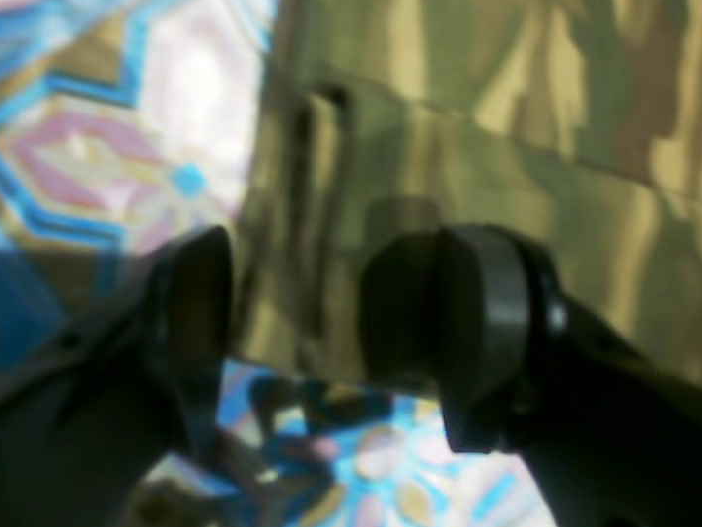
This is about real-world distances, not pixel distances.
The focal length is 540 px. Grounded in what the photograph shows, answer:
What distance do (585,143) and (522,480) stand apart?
109 mm

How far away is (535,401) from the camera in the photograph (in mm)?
84

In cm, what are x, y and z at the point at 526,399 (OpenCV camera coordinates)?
(2.8, 2.2, 8.5)

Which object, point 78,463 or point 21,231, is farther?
point 21,231

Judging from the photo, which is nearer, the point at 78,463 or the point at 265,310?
the point at 78,463

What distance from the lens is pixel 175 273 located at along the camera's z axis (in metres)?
0.087

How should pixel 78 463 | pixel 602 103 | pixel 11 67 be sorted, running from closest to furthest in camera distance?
1. pixel 78 463
2. pixel 11 67
3. pixel 602 103

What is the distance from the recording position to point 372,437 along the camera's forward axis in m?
0.151

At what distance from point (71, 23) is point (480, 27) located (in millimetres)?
110

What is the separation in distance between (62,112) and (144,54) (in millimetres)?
24

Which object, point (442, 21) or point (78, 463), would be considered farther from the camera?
point (442, 21)

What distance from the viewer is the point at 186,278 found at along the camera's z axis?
0.299ft

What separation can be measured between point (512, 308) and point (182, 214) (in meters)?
0.089

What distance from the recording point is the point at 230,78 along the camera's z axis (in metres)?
0.140

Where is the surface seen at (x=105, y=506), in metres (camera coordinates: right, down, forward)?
(-0.039, 0.039, 0.083)

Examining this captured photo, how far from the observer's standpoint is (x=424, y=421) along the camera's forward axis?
15.6 cm

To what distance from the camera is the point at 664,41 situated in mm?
182

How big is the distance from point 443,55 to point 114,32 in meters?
0.087

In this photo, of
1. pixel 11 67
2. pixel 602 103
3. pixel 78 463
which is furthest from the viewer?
pixel 602 103

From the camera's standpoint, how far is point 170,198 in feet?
0.446

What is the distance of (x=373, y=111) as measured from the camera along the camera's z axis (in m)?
0.131

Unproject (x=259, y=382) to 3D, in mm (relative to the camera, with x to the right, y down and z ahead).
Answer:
(-24, 32, 142)

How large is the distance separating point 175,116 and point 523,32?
0.106 meters
